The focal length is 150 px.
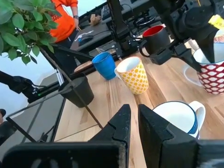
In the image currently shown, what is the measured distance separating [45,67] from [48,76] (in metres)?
0.173

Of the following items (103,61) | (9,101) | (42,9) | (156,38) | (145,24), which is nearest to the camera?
(42,9)

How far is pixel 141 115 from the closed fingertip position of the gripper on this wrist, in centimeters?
2.0

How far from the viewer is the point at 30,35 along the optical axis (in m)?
0.412

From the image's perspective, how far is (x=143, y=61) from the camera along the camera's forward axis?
0.660m

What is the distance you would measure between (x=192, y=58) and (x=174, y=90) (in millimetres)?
154

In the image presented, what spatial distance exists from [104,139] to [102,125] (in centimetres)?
43.2

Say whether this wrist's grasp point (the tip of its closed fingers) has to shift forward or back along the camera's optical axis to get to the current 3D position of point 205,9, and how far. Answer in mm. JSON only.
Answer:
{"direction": "forward", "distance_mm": 141}

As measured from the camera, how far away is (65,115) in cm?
62.6

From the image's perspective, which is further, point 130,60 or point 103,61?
point 103,61

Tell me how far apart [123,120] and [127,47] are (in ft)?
2.393

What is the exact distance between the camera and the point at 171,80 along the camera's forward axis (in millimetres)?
484

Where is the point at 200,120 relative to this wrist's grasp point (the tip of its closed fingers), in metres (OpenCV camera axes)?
(0.148, 0.049, 0.164)

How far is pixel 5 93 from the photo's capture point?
2.669m

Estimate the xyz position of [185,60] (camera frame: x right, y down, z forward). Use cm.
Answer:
(15.7, -5.0, 31.6)

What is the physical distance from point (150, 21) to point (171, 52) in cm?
332.4

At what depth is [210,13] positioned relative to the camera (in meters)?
0.239

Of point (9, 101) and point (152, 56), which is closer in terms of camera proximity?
point (152, 56)

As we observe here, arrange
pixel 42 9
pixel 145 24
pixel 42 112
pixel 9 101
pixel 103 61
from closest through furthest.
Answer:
pixel 42 9 < pixel 103 61 < pixel 42 112 < pixel 9 101 < pixel 145 24

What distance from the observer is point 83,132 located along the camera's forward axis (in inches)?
16.98

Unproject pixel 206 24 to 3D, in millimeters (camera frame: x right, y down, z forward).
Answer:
(160, -101, 247)

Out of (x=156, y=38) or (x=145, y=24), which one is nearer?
(x=156, y=38)

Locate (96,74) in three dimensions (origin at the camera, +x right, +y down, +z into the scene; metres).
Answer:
(-0.078, -0.049, 0.782)

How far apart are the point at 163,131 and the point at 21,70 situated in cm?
310.7

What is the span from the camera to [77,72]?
0.864 meters

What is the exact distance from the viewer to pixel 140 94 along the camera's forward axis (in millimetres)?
506

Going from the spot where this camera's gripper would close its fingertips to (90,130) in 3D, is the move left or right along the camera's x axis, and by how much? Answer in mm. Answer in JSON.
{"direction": "left", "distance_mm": 75}
